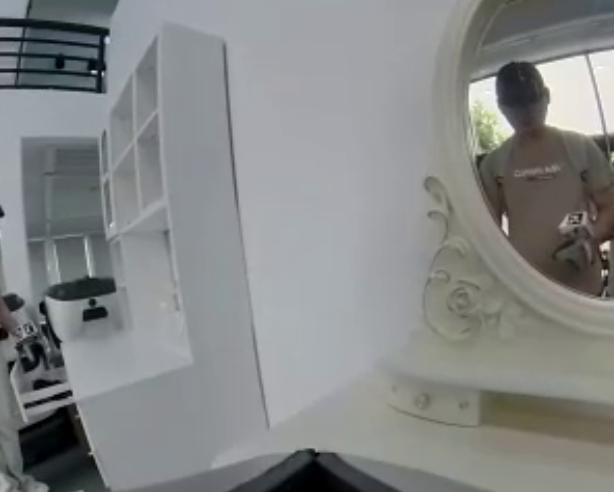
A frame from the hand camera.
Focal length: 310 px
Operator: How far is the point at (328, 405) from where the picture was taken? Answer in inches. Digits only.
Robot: 21.7
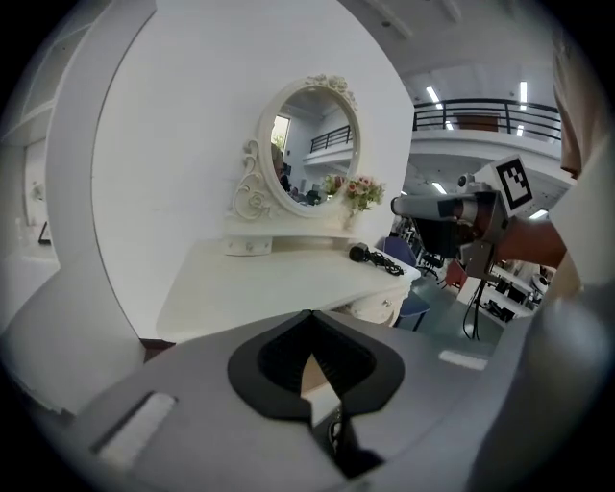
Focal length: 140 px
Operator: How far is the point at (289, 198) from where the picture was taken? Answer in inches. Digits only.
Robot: 23.7
